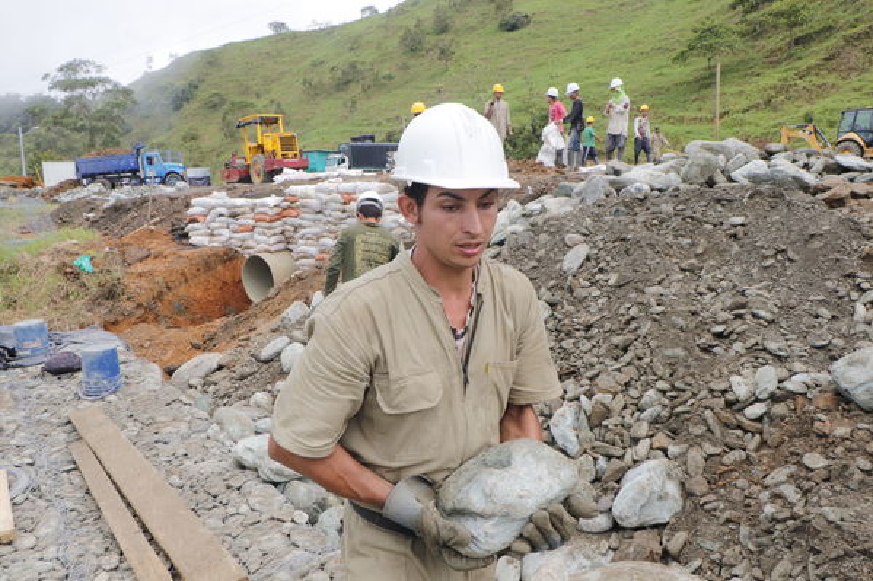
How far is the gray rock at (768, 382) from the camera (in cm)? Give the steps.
Edge pixels: (766, 365), (766, 399)
True span ≈ 19.9 cm
Span in pixels = 399 − 365 = 34 px
Focal length ≈ 620 px
Distance from the camera = focal length × true span / span in pixels = 620 × 19.9 / 34 = 362.9 cm
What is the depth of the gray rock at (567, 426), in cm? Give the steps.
Edge pixels: (564, 402), (570, 456)
True span ≈ 35.5 cm
Span in pixels = √((570 − 564)² + (456 − 402)²) = 54 px
Distance from the camera = focal length × true span / span in pixels = 620 × 35.5 / 54 = 407.6 cm
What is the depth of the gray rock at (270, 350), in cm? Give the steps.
Edge pixels: (258, 361), (287, 337)
True span ≈ 40.3 cm
Span in pixels = √((287 − 258)² + (361 − 337)²) = 38 px
Distance from the camera = focal length × true span / span in pixels = 620 × 40.3 / 38 = 657.5 cm
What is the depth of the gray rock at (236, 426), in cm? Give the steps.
Edge pixels: (213, 420), (253, 420)
True span ≈ 31.9 cm
Span in pixels = 253 − 213 = 40 px
Distance from the camera = focal length × true span / span in pixels = 620 × 31.9 / 40 = 494.4 cm
